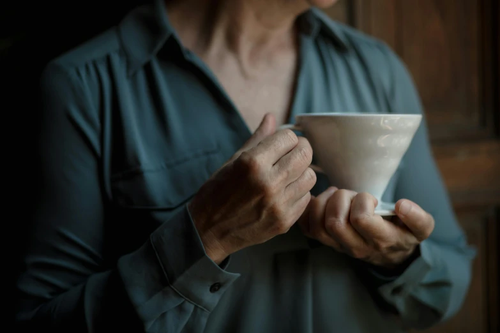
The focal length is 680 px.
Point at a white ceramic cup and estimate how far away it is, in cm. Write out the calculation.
Location: (358, 148)
Edge pixels: (280, 127), (400, 159)
Size in pixels = sqrt((400 - 280)^2 + (159 - 127)^2) = 124 px
True size ≈ 10.3 cm
Depth = focal length * true size / size in pixels = 680 * 10.3 / 124 = 56.5 cm
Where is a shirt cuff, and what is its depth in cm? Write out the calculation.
Location: (190, 262)
Edge pixels: (165, 222), (216, 304)
Size in pixels = sqrt((216 - 165)^2 + (304 - 222)^2) = 97 px
True size ≈ 8.1 cm
Depth = focal length * true size / size in pixels = 680 * 8.1 / 97 = 56.8 cm
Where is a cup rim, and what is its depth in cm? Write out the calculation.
Location: (357, 115)
Edge pixels: (296, 115), (421, 115)
Size in pixels = 421 - 296 = 125 px
True size ≈ 10.1 cm
Depth = focal length * true size / size in pixels = 680 * 10.1 / 125 = 54.9 cm
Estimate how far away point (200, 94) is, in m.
0.669
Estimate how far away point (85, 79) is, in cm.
64.9
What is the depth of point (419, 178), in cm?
73.4
